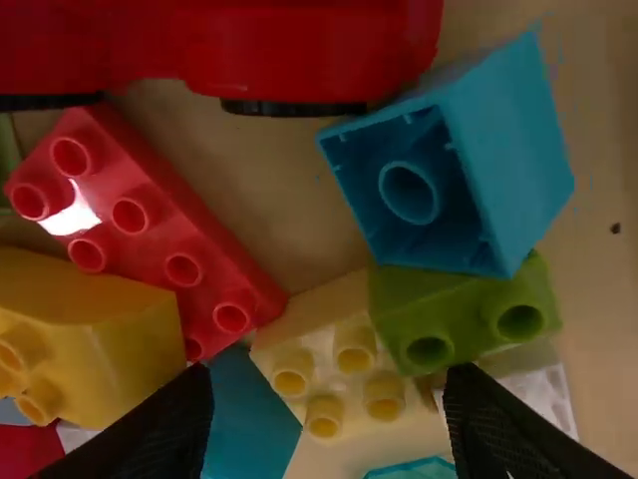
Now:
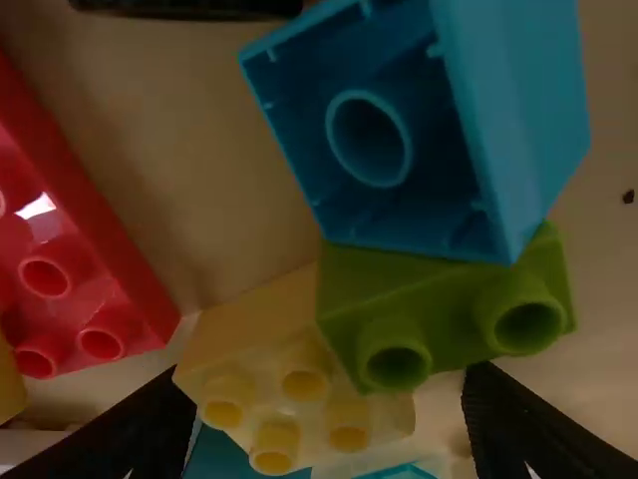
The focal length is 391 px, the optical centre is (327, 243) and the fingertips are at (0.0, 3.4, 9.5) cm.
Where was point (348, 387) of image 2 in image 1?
[390, 365]
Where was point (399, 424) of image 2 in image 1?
[426, 402]
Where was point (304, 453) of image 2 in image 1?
[348, 422]
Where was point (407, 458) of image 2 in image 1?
[432, 451]
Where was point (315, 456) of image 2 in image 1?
[357, 424]
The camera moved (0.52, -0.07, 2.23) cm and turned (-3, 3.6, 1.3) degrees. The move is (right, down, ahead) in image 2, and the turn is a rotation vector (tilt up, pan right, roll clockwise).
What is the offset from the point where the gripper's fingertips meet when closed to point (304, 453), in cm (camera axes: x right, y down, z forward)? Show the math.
Same point in image 1: (348, 422)
Lens distortion: small
Corrected for the turn = (348, 422) rotated by (3, -3.6, -1.3) degrees = (327, 397)
Shift in y = 397 - 453 = -56 px
Pixels from centre = 397 - 243 = 154 px
Depth = (focal length * move down - pixels from centre * move ahead) / shift = (391 * (-0.07) - 154 * 2.23) / (-56) = (-27.37 - 343.42) / (-56) = -370.79 / (-56) = 6.6 cm
Right of the camera = (x - centre x) * depth / focal length = (304 - 327) * 6.6 / 391 = -0.4 cm
Down from the camera = (y - centre y) * depth / focal length = (453 - 243) * 6.6 / 391 = 3.5 cm
From the fingertips = (right, down, depth) - fingertips = (-0.4, 3.5, 6.6) - (0.0, 3.4, 9.5) = (-0.4, 0.1, -2.9) cm
Between the fingers? maybe
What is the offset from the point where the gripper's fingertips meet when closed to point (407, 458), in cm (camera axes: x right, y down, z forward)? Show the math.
Same point in image 1: (432, 451)
Lens distortion: small
Corrected for the turn = (432, 451) rotated by (3, -3.6, -1.3) degrees = (408, 421)
Shift in y = 421 - 458 = -37 px
Pixels from centre = 421 - 243 = 178 px
Depth = (focal length * move down - pixels from centre * move ahead) / shift = (391 * (-0.07) - 178 * 2.23) / (-37) = (-27.37 - 396.94) / (-37) = -424.31 / (-37) = 11.5 cm
Right of the camera = (x - centre x) * depth / focal length = (407 - 327) * 11.5 / 391 = 2.4 cm
Down from the camera = (y - centre y) * depth / focal length = (458 - 243) * 11.5 / 391 = 6.3 cm
From the fingertips = (right, down, depth) - fingertips = (2.4, 6.3, 11.5) - (0.0, 3.4, 9.5) = (2.4, 2.9, 2.0) cm
Between the fingers? no
